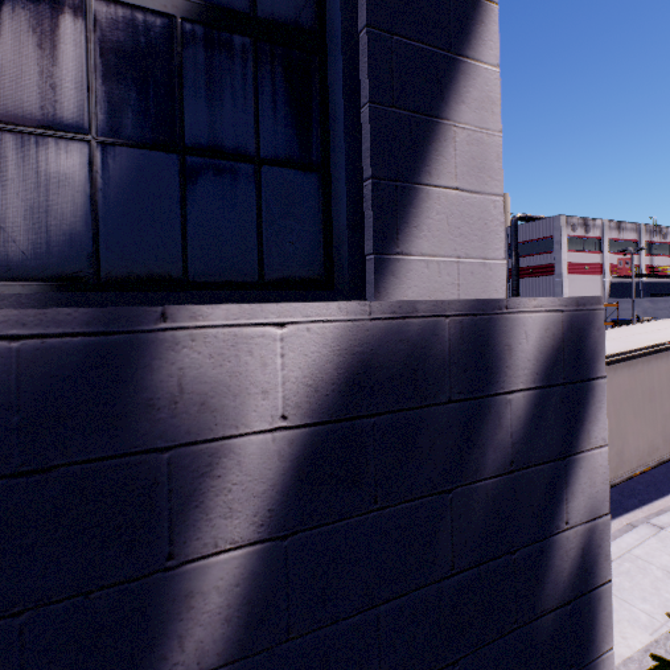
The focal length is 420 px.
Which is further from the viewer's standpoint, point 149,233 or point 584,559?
point 584,559

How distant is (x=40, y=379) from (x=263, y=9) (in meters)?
1.10

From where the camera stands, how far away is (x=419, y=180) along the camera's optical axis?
1.20 meters

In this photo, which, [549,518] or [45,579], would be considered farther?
[549,518]

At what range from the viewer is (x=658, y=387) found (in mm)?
9824

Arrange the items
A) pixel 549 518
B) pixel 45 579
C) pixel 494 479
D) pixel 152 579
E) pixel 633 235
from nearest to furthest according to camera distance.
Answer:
1. pixel 45 579
2. pixel 152 579
3. pixel 494 479
4. pixel 549 518
5. pixel 633 235

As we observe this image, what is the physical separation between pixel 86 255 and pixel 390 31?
101 centimetres

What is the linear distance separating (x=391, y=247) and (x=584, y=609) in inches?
47.4

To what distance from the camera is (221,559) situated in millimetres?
817

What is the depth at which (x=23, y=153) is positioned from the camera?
3.04 feet

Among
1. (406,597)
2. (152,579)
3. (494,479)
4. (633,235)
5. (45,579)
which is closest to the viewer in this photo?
(45,579)

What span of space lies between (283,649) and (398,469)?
0.41m

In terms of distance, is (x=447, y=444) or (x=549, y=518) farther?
(x=549, y=518)

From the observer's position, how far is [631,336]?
11367 millimetres

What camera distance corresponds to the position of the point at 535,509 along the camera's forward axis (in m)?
1.17

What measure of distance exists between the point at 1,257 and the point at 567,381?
1.45 m

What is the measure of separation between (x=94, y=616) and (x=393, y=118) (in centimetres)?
128

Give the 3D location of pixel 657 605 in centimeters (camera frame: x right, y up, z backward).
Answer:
(520, -433, -691)

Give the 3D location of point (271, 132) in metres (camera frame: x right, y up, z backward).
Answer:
(-0.18, 0.57, -1.15)

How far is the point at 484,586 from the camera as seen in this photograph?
110cm

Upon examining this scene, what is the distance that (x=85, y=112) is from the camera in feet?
3.18

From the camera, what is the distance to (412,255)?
120 cm

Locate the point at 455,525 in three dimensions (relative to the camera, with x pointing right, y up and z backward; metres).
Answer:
(0.29, -0.46, -1.05)
